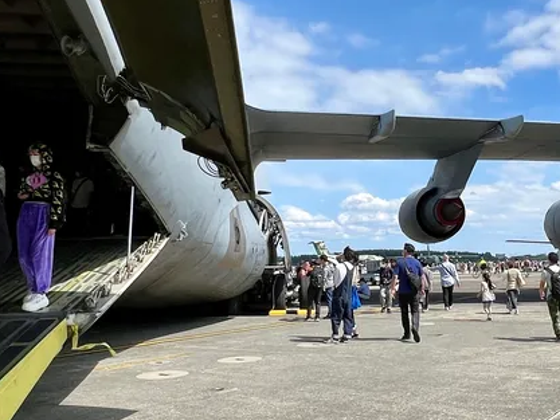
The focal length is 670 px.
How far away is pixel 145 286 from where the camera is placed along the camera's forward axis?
976 centimetres

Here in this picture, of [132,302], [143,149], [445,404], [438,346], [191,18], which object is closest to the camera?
[191,18]

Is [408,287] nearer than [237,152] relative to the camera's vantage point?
No

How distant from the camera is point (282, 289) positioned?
1716 cm

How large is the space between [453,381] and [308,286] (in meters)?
10.2

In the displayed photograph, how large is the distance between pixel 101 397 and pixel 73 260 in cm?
232

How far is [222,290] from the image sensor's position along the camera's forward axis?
12.6 m

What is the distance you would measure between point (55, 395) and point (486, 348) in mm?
5109

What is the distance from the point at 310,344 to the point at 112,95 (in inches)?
217

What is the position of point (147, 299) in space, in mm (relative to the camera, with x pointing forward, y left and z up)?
(11191, 1976, -1380)

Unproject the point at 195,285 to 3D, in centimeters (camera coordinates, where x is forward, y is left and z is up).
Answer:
(1085, 121, -113)

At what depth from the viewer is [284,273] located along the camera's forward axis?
55.4 ft

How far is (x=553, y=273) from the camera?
29.5 feet

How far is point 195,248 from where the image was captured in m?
8.99

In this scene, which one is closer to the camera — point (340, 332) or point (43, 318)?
point (43, 318)

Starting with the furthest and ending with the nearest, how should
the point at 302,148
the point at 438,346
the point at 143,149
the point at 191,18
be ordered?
the point at 302,148 → the point at 438,346 → the point at 143,149 → the point at 191,18

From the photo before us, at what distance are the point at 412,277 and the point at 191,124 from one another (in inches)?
194

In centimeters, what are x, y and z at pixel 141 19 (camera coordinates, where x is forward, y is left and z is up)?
(457, 87, 127)

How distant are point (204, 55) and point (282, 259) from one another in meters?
12.3

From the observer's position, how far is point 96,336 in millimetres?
11863

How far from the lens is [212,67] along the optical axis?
16.0 feet

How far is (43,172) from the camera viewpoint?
6208 mm

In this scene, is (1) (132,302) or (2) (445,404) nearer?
(2) (445,404)
